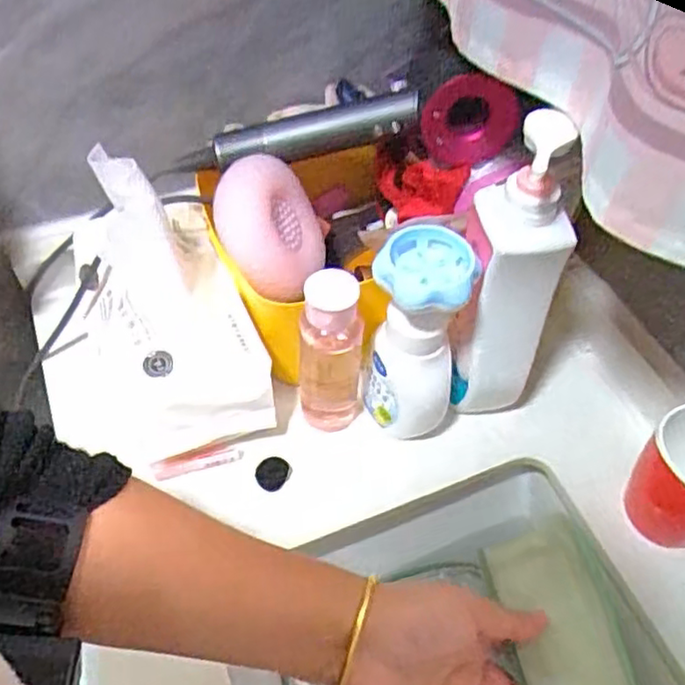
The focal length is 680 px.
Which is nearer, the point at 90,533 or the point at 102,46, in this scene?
the point at 90,533

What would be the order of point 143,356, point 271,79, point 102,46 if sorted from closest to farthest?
1. point 143,356
2. point 102,46
3. point 271,79

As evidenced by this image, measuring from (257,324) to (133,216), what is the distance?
0.127 meters

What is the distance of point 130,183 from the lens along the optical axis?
47.1 cm

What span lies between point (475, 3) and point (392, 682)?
1.287 feet

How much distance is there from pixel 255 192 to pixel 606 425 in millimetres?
392

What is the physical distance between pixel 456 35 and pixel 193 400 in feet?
1.022

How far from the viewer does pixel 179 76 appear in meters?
0.615

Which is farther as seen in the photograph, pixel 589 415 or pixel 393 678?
pixel 589 415

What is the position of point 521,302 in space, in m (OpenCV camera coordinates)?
(0.130, -0.029, 0.498)

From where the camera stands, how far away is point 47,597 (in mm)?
287

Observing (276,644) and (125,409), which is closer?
(276,644)

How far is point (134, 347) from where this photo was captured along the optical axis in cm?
51.4

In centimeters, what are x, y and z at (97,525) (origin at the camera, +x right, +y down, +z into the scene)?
(-10.7, 8.0, 29.8)

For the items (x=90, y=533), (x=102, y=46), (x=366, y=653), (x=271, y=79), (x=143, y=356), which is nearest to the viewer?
(x=90, y=533)

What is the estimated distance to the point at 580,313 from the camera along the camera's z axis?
25.43 inches

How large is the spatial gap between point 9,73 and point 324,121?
0.836 feet

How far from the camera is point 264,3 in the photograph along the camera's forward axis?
0.582m

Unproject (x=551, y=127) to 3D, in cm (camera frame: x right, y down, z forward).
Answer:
(12.7, -13.0, 41.4)

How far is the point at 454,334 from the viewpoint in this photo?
1.808ft

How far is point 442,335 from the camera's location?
19.69 inches

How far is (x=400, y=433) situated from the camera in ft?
1.894

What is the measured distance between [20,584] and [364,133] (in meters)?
0.448
